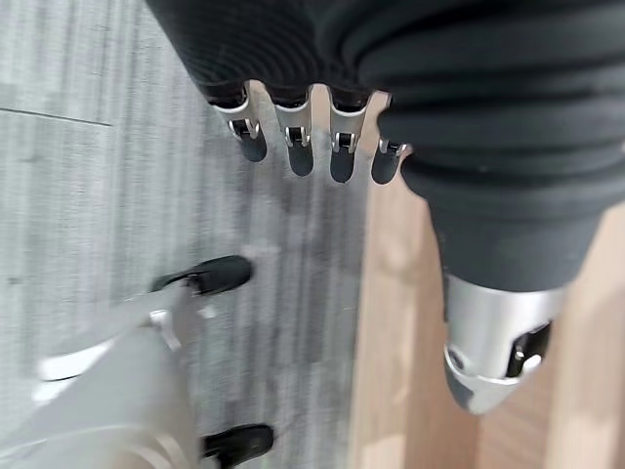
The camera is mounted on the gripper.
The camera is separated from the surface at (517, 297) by 0.070 m.
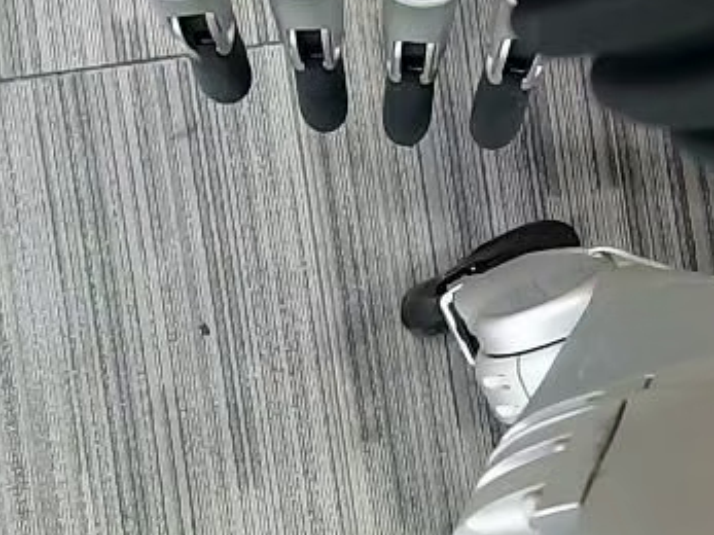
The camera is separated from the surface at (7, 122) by 0.658 m.
